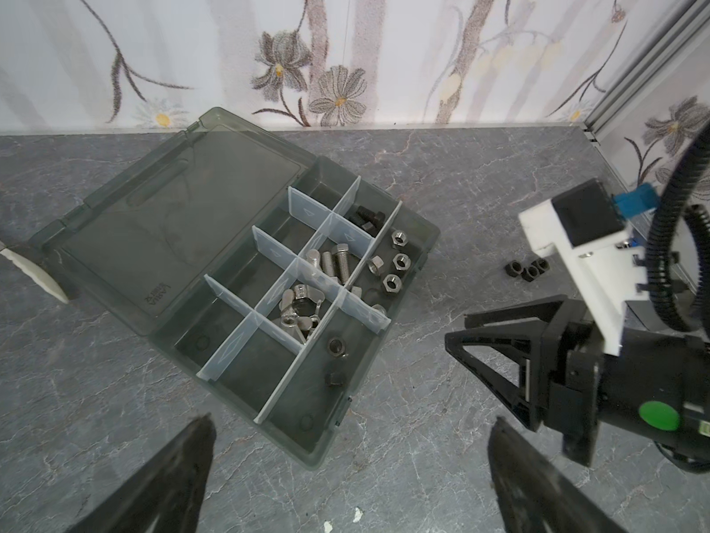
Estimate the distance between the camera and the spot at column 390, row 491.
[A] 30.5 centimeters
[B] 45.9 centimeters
A

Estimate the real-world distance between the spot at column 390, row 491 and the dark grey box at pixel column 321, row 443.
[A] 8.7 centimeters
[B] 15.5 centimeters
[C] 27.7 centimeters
A

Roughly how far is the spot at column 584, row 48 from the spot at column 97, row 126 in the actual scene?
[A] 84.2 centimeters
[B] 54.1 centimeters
A

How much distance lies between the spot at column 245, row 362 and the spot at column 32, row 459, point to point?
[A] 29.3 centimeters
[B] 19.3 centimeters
B

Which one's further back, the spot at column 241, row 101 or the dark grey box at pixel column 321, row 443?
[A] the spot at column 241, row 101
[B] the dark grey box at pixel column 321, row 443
A

